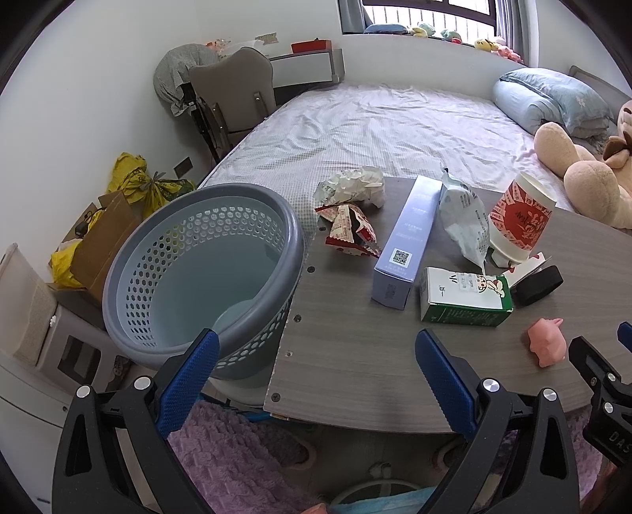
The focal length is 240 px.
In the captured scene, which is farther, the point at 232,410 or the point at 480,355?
the point at 232,410

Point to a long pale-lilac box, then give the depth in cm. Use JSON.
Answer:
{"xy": [409, 241], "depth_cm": 18.8}

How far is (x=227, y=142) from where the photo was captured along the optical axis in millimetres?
1241

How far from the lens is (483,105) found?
36.99 inches

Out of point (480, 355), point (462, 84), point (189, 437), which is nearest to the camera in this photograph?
point (480, 355)

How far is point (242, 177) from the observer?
0.55m

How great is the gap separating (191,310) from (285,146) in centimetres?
51.9

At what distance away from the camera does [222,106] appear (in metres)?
1.03

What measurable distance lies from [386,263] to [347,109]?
0.92 meters

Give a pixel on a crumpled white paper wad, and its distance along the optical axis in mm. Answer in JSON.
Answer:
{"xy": [354, 185], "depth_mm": 240}

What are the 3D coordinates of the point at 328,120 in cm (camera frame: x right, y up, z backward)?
(3.9, 53.6, -75.4)

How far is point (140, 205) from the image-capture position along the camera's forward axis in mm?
1028

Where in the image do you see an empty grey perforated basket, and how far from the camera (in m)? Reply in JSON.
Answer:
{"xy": [138, 253], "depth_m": 0.286}

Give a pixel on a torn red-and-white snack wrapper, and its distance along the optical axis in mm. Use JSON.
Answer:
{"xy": [348, 231], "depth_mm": 207}

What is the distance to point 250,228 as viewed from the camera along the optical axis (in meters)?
0.36

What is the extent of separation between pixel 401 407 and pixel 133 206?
1394mm

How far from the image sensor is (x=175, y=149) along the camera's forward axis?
49.27 inches

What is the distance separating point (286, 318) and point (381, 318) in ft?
0.29

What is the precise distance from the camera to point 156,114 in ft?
3.31

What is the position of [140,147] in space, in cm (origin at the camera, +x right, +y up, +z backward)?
(-101.2, 70.0, -98.0)

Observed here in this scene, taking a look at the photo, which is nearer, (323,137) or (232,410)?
(232,410)
